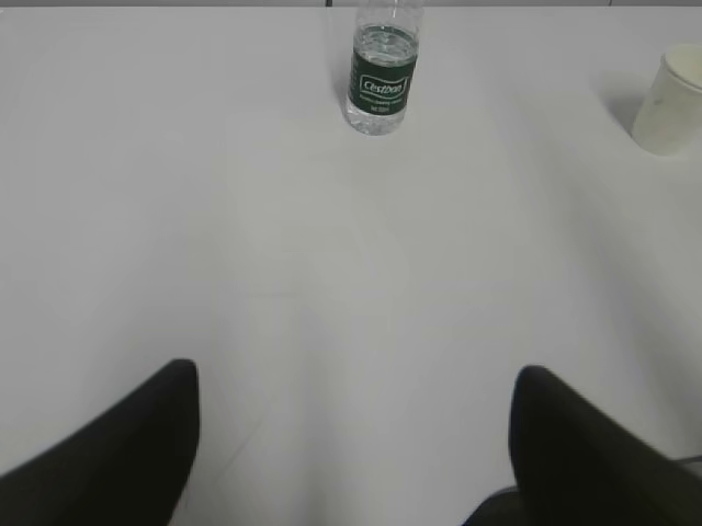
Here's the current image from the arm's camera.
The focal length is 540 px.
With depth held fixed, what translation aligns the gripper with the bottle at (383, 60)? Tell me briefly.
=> 2.2 centimetres right and 5.4 centimetres up to line up with the bottle at (383, 60).
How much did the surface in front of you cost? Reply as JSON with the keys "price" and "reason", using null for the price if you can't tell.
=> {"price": null, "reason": "I can't tell what the surface cost from a photo."}
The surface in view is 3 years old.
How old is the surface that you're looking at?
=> The surface is 3 years old.
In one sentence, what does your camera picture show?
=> It shows a green-labelled clear bottle and a white cup on a plain white surface, with my dark gripper fingers at the bottom.
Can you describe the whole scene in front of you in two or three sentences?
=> I see a mostly empty white surface with a clear plastic bottle with a dark green label near the far edge. A white cup is at the far right, partly cut off by the edge of the photo. My two dark gripper fingers show at the bottom.
